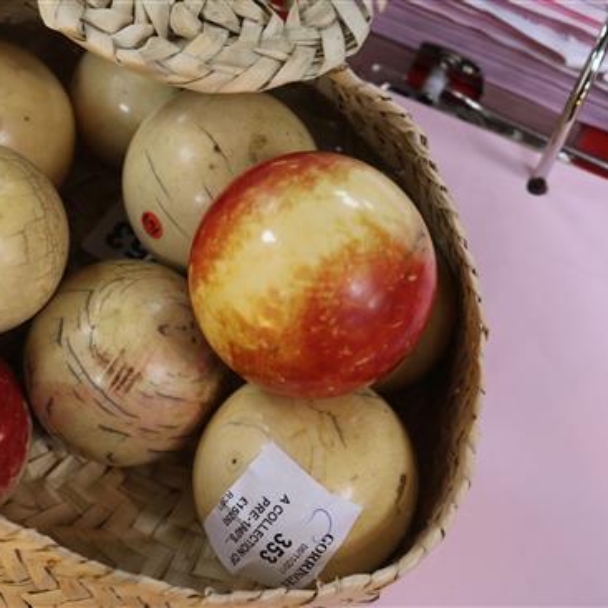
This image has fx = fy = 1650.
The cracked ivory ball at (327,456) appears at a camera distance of 40 cm.
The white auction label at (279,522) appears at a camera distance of 40 cm.
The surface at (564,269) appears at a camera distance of 52 cm.
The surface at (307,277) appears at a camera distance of 38 cm.
